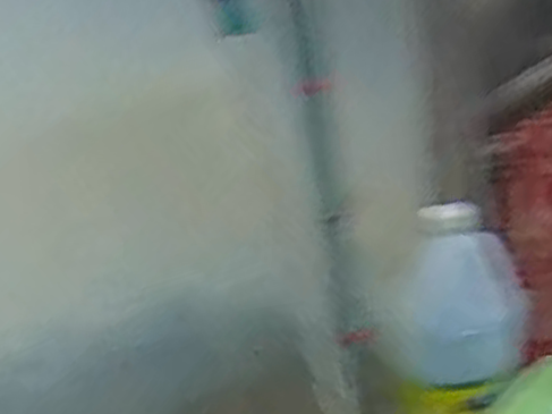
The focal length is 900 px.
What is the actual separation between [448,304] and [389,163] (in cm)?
18.4

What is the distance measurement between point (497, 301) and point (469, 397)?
12.3cm

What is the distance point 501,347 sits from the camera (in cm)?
108.7

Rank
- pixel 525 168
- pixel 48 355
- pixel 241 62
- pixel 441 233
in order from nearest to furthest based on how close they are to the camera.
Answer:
pixel 241 62
pixel 48 355
pixel 441 233
pixel 525 168

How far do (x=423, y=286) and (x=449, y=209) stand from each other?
103 mm

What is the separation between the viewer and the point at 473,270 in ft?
3.488

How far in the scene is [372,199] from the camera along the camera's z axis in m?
1.016

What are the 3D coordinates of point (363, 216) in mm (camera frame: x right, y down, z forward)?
(100, 10, 1033)

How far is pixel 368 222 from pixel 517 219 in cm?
49.2

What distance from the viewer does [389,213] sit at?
3.355ft

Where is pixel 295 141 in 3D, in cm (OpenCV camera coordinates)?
(1.6, -5.5, 75.7)

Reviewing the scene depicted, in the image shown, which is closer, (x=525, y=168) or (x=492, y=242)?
(x=492, y=242)

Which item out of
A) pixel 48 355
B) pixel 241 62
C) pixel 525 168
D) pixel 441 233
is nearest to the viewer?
pixel 241 62

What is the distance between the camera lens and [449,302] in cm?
107.7

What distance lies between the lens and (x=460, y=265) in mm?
1054

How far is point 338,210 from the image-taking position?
0.806 m

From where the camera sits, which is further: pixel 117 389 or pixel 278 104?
pixel 117 389

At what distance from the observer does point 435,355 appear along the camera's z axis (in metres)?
1.106

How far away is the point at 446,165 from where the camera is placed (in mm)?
1104

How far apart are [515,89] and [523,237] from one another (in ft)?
1.746

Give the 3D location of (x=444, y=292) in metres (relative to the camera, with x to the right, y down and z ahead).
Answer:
(0.202, 0.102, 1.072)

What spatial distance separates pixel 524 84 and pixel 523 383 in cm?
98.4
